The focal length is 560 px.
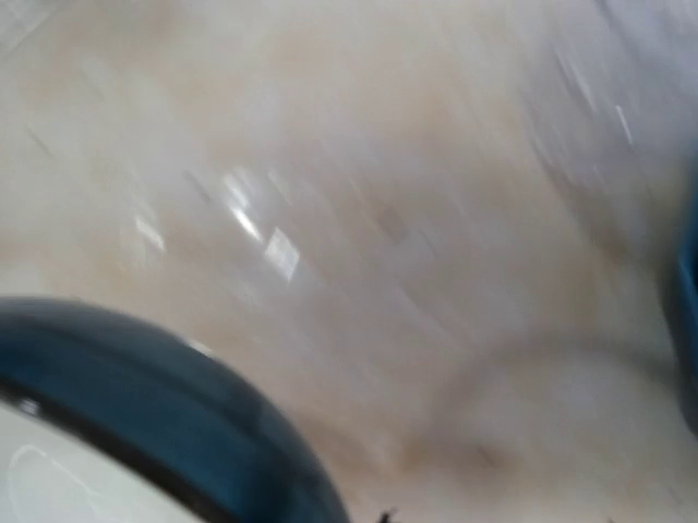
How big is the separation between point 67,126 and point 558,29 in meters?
0.213

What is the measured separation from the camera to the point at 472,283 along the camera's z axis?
19.9cm

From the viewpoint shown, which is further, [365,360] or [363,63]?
[363,63]

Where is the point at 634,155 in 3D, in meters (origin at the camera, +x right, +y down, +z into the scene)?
(0.118, -0.043, 0.209)

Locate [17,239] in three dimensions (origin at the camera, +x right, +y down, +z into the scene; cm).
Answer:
(-13.1, -0.9, 20.5)

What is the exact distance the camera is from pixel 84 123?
214 mm

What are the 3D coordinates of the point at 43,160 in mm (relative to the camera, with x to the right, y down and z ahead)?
(-124, -42, 211)

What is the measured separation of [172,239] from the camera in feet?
0.668

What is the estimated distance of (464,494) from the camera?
185mm

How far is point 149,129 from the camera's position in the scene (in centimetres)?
21.3

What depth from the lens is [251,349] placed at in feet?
0.641

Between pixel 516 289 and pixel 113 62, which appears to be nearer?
pixel 516 289

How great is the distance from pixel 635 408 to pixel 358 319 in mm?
109

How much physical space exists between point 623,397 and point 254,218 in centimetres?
15.3

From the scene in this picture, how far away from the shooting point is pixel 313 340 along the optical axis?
196 millimetres

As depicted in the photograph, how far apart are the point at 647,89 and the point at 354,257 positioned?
145 millimetres

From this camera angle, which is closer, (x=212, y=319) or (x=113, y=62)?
(x=212, y=319)

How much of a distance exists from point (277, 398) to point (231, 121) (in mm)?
107

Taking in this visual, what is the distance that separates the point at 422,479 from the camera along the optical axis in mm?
186

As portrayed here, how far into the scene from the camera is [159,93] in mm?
216

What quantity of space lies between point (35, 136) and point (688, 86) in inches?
11.12
